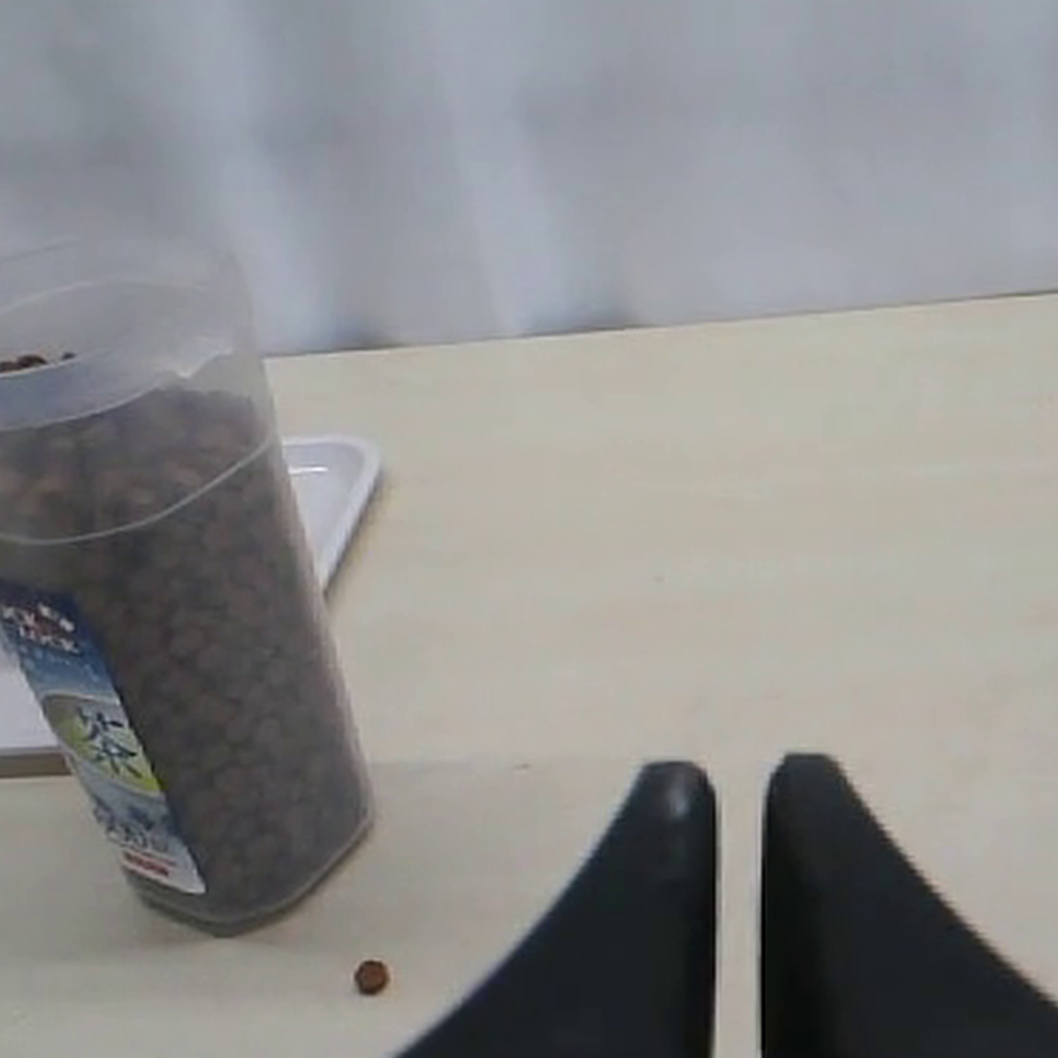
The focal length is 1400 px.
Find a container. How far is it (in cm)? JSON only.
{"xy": [138, 608], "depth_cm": 32.3}
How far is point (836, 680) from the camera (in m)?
0.452
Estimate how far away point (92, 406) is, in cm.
29.5
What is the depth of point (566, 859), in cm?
39.5
